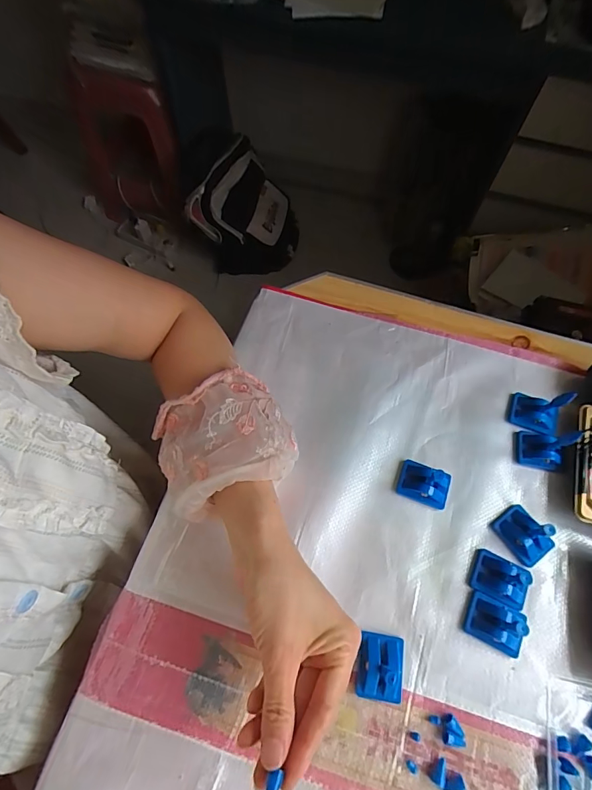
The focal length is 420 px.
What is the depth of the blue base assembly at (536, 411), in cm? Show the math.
Endpoints: (508, 399), (574, 399)
Actual size ~ 6.1 cm
Size in the image = 574 - 508 = 66 px
Depth = focal length * actual size / size in the image = 420 * 6.1 / 66 = 38.8 cm
